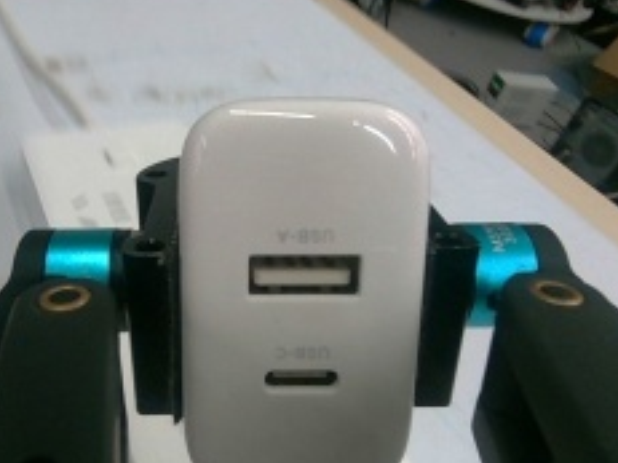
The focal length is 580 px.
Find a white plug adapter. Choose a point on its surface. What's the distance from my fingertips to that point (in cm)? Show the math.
Where the fingertips would meet: pixel (275, 271), depth ≈ 11.2 cm
White plug adapter: pixel (303, 169), depth ≈ 7.7 cm
Ahead = object depth - fingertip depth = 7.7 - 11.2 = -3.5 cm
Right of the fingertips ≈ 0.1 cm
Down from the fingertips ≈ -1.5 cm
Total distance = sqrt(ahead^2 + right^2 + down^2) = sqrt((-3.5)^2 + 0.1^2 + (-1.5)^2) = 3.8 cm
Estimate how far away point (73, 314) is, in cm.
7.3
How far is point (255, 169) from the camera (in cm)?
7.7
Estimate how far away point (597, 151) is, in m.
1.366
